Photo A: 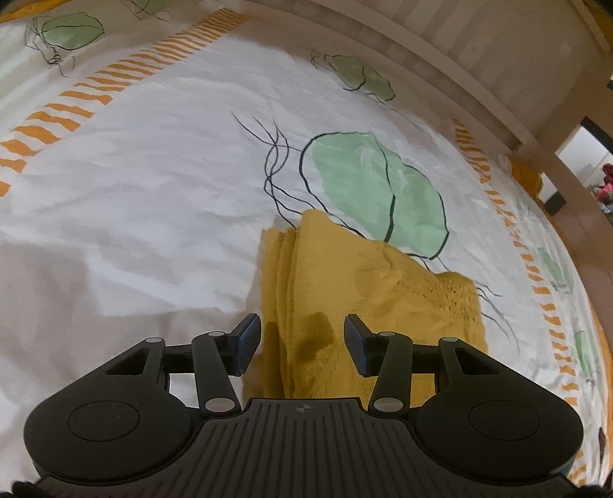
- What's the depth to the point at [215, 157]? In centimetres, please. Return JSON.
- {"value_cm": 27.9}
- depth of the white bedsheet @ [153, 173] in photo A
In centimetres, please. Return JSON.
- {"value_cm": 22.8}
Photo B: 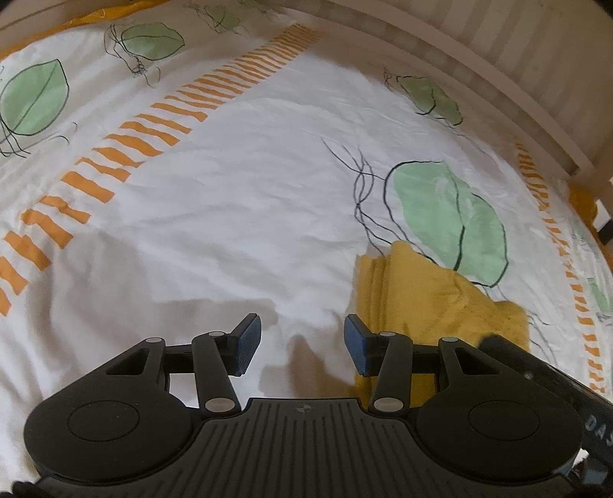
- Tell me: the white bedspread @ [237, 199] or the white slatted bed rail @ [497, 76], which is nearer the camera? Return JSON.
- {"value": "white bedspread"}
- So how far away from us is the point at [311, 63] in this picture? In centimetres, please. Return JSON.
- {"value_cm": 56.5}
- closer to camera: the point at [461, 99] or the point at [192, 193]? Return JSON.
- {"value": "point at [192, 193]"}
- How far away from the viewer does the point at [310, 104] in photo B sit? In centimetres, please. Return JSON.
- {"value_cm": 44.5}
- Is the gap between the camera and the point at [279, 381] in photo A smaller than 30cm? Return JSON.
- {"value": true}
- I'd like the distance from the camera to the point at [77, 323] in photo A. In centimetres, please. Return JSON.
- {"value_cm": 13.0}
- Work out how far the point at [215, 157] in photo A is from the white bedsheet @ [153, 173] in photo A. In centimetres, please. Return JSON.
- {"value_cm": 7.3}
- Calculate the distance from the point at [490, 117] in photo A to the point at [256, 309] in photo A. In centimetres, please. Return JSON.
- {"value_cm": 128.5}
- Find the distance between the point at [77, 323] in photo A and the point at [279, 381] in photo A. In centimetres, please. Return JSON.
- {"value_cm": 13.2}
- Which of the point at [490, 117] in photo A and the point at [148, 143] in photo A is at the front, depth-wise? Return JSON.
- {"value": "point at [148, 143] in photo A"}
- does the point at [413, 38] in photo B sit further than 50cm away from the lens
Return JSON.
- {"value": true}
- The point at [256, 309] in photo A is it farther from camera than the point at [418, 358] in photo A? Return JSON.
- {"value": true}
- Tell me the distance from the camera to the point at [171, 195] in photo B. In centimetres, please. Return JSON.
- {"value_cm": 25.1}
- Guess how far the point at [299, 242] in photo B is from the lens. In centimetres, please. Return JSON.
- {"value_cm": 26.8}
